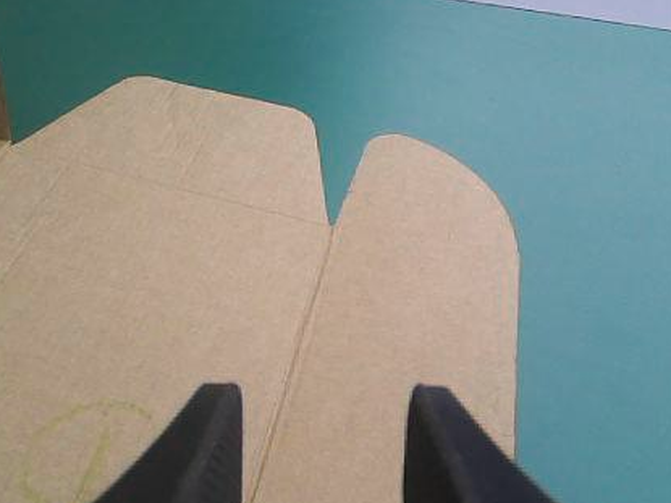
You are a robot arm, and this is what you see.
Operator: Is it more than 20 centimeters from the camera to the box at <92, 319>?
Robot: yep
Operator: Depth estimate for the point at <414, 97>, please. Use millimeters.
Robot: It's 520 millimeters away.
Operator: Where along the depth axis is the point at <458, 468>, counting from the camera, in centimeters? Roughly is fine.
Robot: It's roughly 9 centimeters from the lens.
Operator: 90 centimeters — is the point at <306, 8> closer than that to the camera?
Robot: yep
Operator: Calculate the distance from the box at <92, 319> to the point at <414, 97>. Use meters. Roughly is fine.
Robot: approx 0.28 meters
